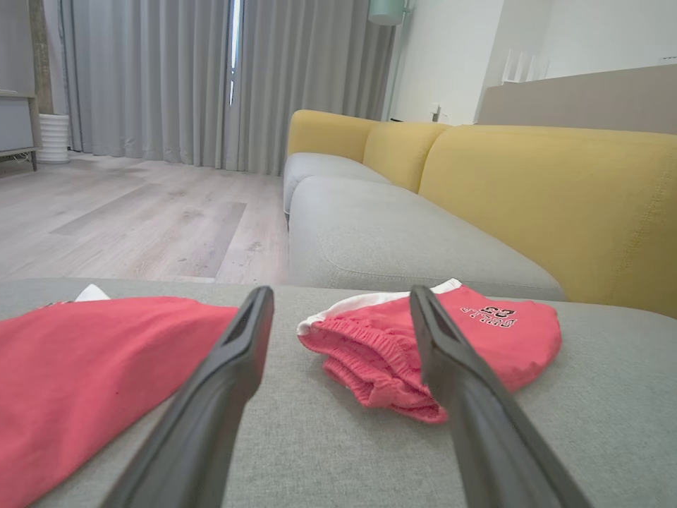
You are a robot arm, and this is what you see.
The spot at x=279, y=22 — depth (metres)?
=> roughly 3.142 metres
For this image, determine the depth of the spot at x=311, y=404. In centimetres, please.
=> roughly 24.4 centimetres
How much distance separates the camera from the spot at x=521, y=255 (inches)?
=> roughly 34.1 inches
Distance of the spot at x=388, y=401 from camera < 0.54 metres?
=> yes
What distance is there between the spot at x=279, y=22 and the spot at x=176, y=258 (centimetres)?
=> roughly 276.4 centimetres
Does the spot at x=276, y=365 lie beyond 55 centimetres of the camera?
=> no
